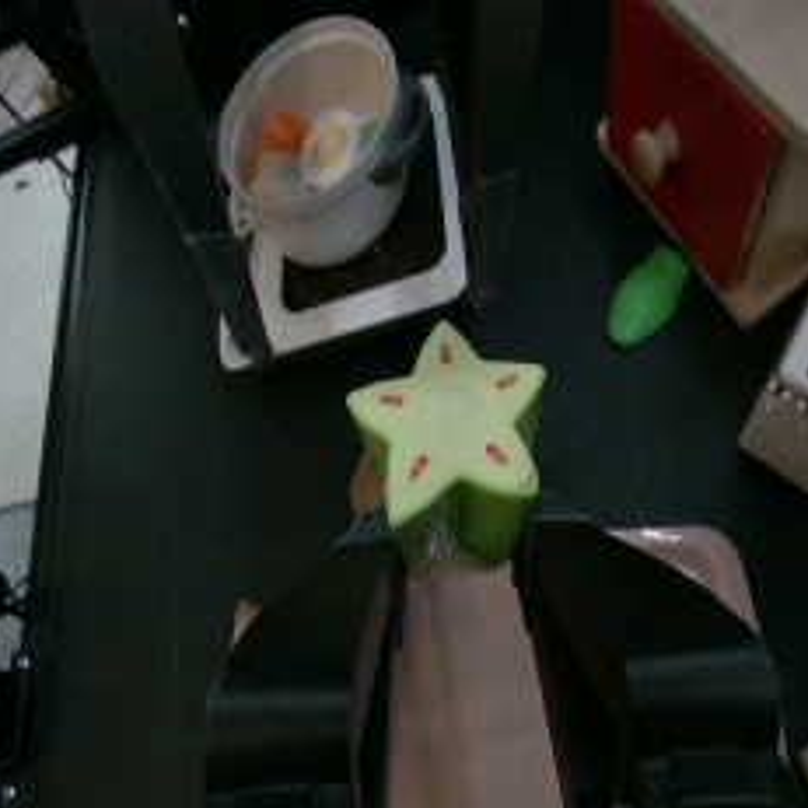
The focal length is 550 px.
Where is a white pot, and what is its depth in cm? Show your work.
Pixel: (320, 68)
Edges: (233, 100), (406, 174)
Size in the image = √((406 - 233)² + (174 - 100)²) = 188 px
Actual size ≈ 11.0 cm
Depth = focal length · actual size / size in the image = 550 · 11.0 / 188 = 32.2 cm
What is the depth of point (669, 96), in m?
0.274
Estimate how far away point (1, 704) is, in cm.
31.6
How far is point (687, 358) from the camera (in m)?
0.300
